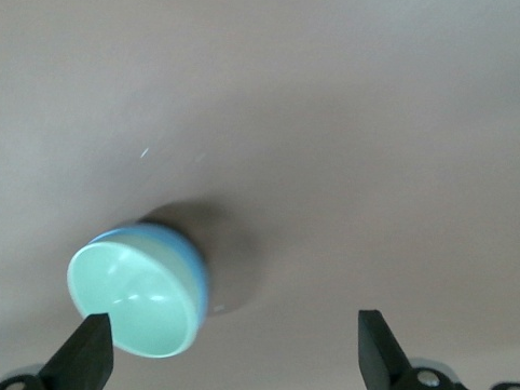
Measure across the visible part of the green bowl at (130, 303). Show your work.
Real size ~ 13.0 cm
Edge pixels: (92, 239), (196, 333)
Apparent size = sqrt((196 - 92)**2 + (333 - 239)**2) = 140 px
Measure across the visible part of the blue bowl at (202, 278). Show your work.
Real size ~ 13.0 cm
Edge pixels: (92, 239), (197, 333)
Apparent size = sqrt((197 - 92)**2 + (333 - 239)**2) = 141 px
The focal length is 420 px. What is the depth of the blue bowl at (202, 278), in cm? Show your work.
Depth = focal length * real size / apparent size = 420 * 13.0 / 141 = 38.7 cm
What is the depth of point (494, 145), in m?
0.355
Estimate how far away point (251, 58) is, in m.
0.373
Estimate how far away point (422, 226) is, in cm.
38.8
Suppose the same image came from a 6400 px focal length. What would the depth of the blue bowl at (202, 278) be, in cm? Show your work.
Depth = focal length * real size / apparent size = 6400 * 13.0 / 141 = 590.1 cm
